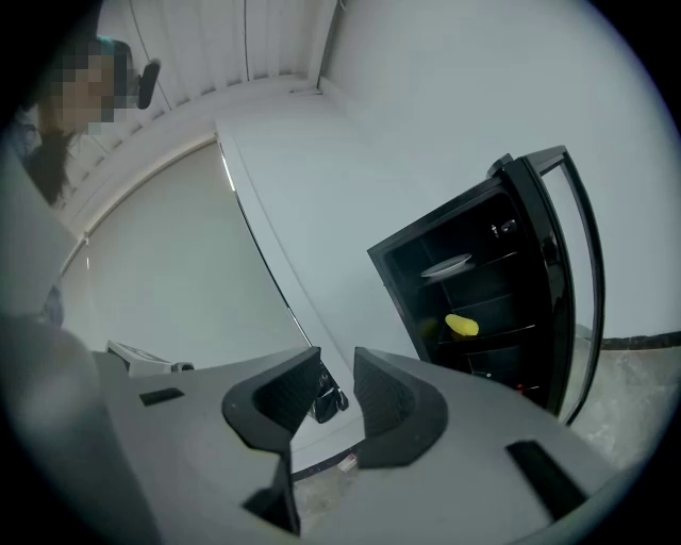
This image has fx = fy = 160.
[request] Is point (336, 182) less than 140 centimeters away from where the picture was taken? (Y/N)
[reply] Y
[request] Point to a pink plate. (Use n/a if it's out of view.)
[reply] n/a
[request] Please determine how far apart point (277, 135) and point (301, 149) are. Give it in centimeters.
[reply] 23.7 centimeters
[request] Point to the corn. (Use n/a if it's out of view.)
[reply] (462, 326)
